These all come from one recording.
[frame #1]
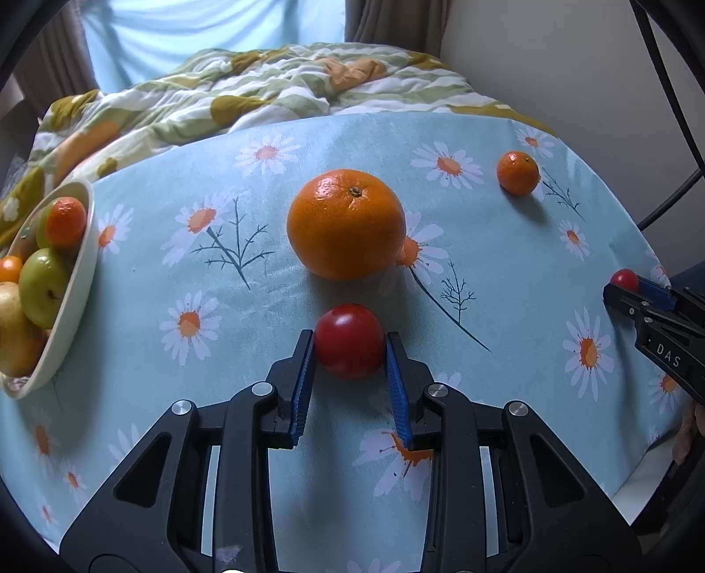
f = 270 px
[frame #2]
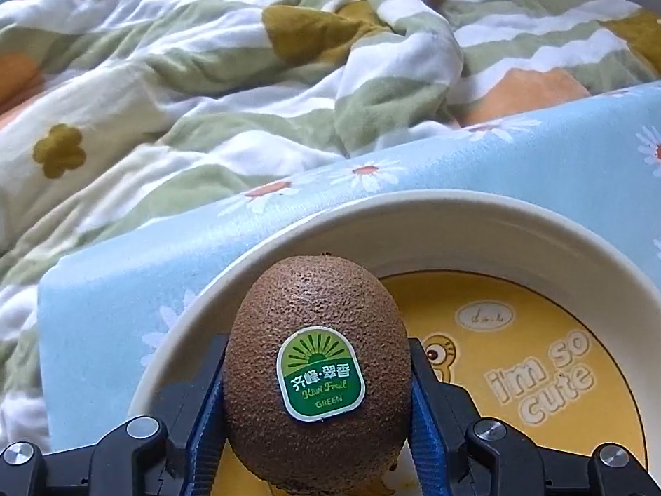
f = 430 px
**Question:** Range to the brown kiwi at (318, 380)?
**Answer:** 8.7 cm

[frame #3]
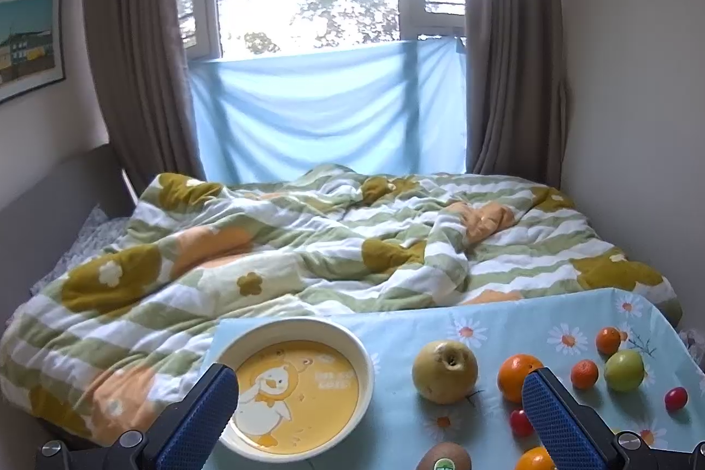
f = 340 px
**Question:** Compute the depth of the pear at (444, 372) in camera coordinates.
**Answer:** 32.4 cm

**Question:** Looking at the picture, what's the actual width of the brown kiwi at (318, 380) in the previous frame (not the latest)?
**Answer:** 4.3 cm

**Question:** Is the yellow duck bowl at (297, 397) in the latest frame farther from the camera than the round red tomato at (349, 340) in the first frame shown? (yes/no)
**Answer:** yes

